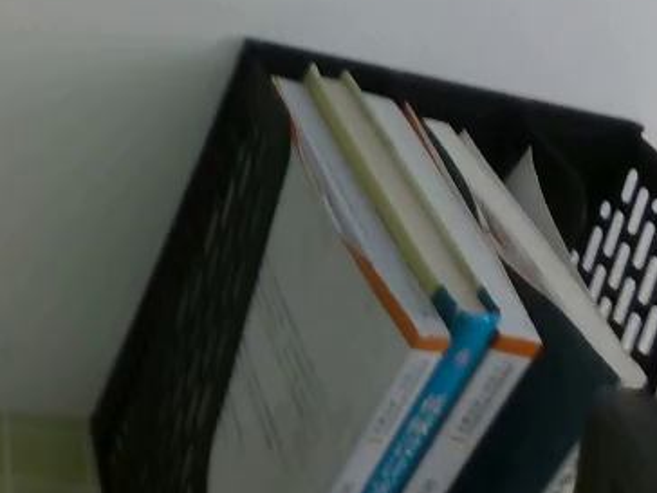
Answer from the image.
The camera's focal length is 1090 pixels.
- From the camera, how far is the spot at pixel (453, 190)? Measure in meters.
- I'd estimate 0.489 m.
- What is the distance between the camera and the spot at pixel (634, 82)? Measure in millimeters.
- About 652 mm.
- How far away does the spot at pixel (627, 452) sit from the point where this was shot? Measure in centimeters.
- Estimated at 10.2 cm.
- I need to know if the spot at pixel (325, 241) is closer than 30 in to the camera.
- yes
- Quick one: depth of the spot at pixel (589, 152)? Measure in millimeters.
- 643 mm, roughly.
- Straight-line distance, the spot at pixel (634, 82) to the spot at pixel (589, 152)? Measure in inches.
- Estimated: 2.0 in.
